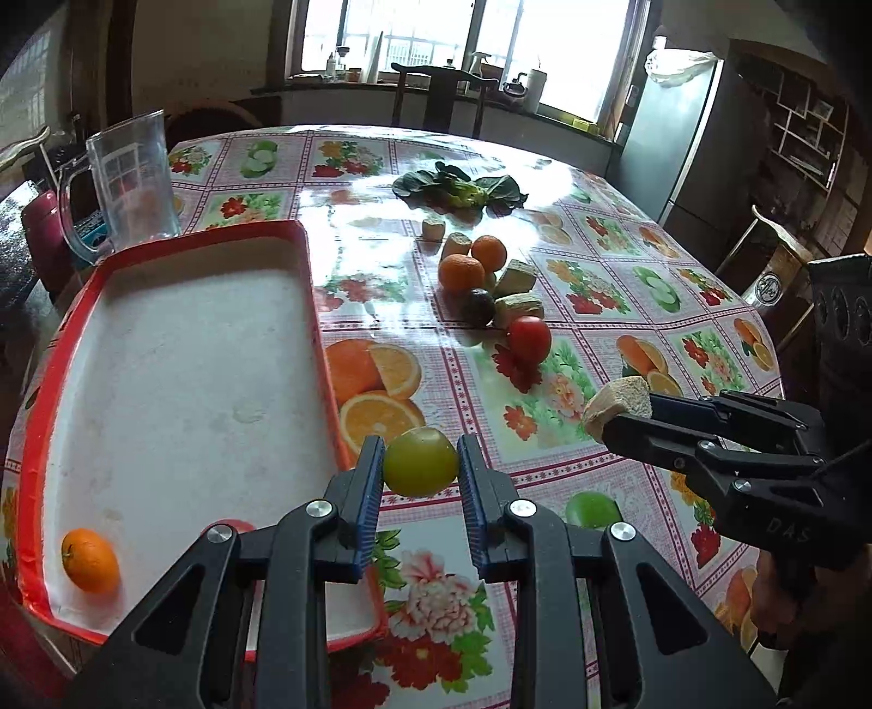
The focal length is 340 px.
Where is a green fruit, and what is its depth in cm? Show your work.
Pixel: (421, 461)
Edge pixels: (420, 426), (420, 498)
Apparent span = 498 − 426 = 72 px
Actual span ≈ 2.5 cm
Depth = focal length × actual span ÷ apparent span = 340 × 2.5 ÷ 72 = 11.8 cm
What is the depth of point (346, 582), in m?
0.067
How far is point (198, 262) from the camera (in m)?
0.240
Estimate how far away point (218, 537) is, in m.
0.062
